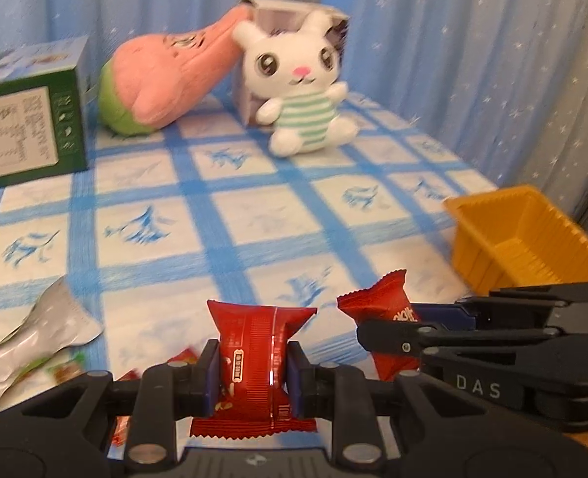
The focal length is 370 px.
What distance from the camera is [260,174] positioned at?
1.358ft

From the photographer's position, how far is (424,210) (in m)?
0.422

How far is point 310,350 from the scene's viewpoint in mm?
254

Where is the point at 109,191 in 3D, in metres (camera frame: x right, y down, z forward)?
(-0.190, -0.052, 0.346)

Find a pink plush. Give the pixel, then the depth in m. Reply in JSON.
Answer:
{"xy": [162, 82], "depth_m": 0.391}

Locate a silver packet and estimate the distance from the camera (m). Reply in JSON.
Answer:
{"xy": [20, 342], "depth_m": 0.182}

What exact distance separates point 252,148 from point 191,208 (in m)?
0.149

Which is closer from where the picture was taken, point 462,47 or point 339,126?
point 339,126

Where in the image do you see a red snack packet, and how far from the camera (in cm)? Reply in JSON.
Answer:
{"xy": [258, 342], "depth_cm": 13.7}

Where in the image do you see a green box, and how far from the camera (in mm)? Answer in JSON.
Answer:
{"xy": [5, 121], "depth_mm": 284}

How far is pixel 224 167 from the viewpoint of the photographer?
414 mm

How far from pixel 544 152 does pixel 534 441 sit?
50.02 inches

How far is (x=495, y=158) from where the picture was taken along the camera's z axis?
96.8cm

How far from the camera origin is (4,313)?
0.213 m

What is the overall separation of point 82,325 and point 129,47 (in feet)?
1.226

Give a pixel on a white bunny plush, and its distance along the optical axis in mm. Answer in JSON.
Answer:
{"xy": [299, 82], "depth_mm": 410}

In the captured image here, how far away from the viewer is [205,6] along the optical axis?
60.0 centimetres

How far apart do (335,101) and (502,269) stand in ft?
0.947

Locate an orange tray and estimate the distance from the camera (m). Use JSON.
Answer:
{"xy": [525, 239], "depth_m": 0.417}

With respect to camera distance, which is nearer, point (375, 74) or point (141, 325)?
point (141, 325)

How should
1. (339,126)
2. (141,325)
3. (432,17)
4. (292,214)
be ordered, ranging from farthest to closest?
(432,17)
(339,126)
(292,214)
(141,325)

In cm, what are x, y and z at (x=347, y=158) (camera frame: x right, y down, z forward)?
(7.4, -10.9, 48.5)

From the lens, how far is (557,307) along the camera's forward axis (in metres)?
0.154
